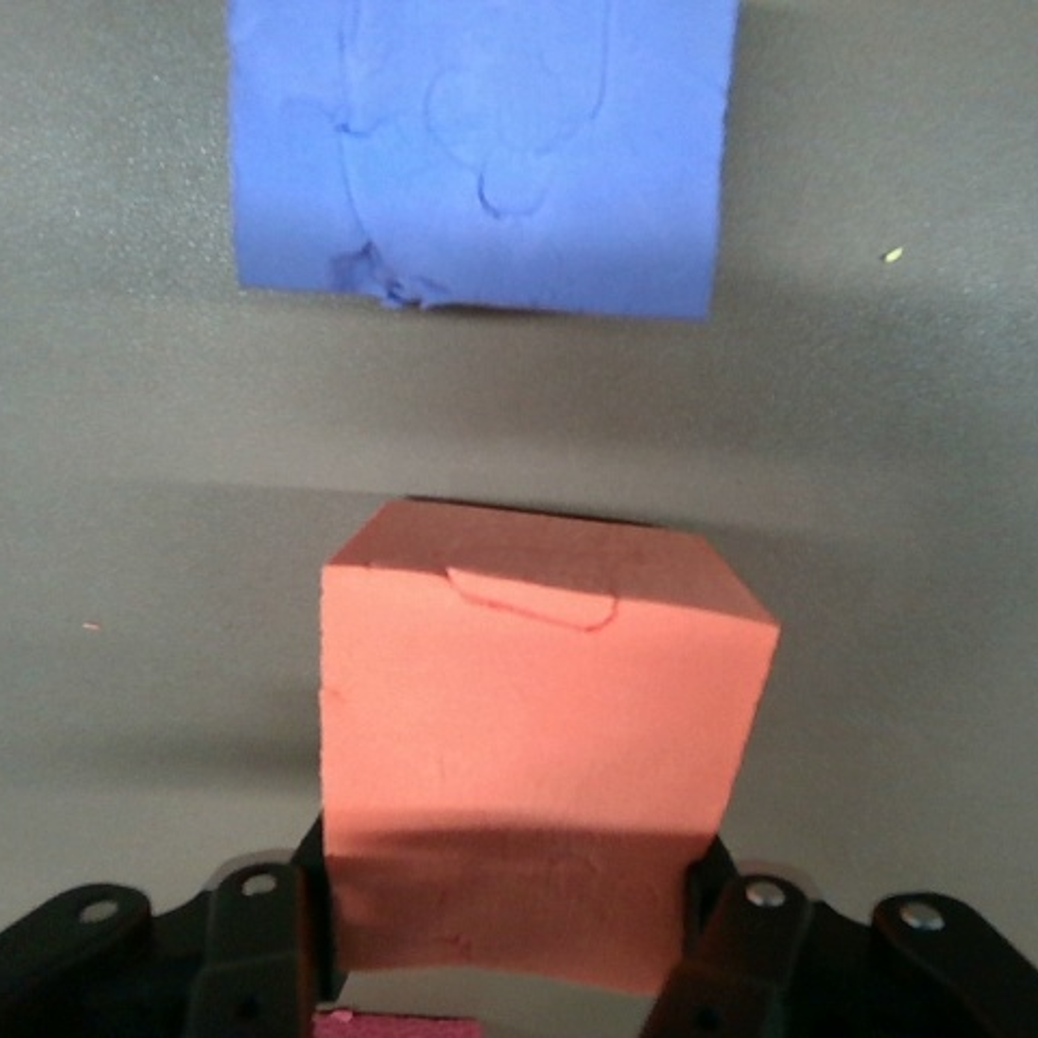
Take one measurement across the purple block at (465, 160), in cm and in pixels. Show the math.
True size ≈ 6.0 cm
Opposite edges: (230, 160), (721, 160)
Apparent size = 721 - 230 = 491 px
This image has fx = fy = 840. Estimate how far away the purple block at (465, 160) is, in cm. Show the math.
Depth = focal length * true size / apparent size = 840 * 6.0 / 491 = 10.3 cm
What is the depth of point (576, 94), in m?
0.10
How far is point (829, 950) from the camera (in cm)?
11.0
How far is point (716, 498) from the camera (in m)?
0.18
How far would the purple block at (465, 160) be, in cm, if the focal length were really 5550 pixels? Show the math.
Depth = focal length * true size / apparent size = 5550 * 6.0 / 491 = 67.8 cm
